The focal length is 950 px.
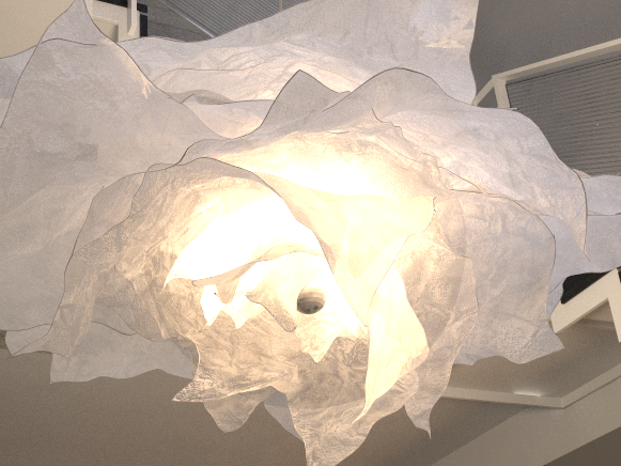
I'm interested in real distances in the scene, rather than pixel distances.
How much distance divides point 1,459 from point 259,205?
4.16 m

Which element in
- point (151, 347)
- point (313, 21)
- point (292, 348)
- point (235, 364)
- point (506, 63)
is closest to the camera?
point (313, 21)

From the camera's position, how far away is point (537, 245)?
1539 millimetres

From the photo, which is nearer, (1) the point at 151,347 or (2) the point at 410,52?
(2) the point at 410,52

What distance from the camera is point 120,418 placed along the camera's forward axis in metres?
4.61

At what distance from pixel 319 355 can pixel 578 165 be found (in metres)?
2.17

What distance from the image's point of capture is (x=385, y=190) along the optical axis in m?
1.38

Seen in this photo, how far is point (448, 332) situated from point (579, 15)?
394 centimetres

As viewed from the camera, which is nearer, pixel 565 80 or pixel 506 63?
pixel 565 80

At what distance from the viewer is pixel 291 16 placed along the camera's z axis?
1078 mm

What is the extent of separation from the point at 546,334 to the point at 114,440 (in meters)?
3.74

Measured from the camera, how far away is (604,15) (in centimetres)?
495

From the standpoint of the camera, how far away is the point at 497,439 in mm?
5143

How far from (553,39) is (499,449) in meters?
2.26

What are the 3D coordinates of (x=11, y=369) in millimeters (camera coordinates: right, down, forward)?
(-1288, 584, 4008)

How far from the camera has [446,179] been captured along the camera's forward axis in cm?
142

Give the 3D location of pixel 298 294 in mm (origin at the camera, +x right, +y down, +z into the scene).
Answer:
(-16, 84, 1296)

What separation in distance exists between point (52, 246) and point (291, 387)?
448 millimetres

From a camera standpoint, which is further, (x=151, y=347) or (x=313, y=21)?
(x=151, y=347)

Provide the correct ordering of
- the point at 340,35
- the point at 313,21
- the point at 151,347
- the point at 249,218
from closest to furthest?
the point at 313,21
the point at 340,35
the point at 249,218
the point at 151,347

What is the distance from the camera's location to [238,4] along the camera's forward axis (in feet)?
12.7

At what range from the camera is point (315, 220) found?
1207mm

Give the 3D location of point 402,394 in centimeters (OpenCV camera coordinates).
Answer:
(15, 27, 154)
